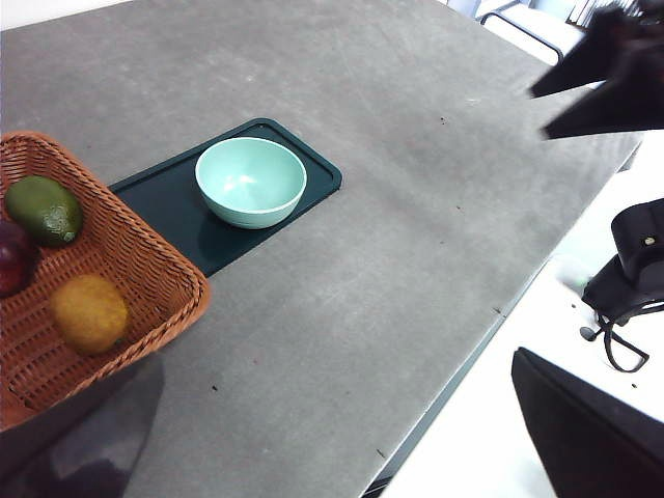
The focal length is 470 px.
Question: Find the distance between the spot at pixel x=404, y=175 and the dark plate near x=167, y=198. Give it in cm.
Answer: 31 cm

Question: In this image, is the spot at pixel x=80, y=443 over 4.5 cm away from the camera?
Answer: Yes

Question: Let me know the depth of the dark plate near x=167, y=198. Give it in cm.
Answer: 55 cm

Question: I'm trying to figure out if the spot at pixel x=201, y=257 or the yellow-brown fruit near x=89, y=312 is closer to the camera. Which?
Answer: The yellow-brown fruit near x=89, y=312

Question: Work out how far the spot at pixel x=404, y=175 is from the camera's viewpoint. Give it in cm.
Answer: 66 cm

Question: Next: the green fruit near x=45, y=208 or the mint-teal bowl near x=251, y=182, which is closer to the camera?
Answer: The green fruit

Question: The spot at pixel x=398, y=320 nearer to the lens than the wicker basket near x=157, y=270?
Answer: No

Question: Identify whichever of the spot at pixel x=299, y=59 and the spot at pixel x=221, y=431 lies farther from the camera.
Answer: The spot at pixel x=299, y=59

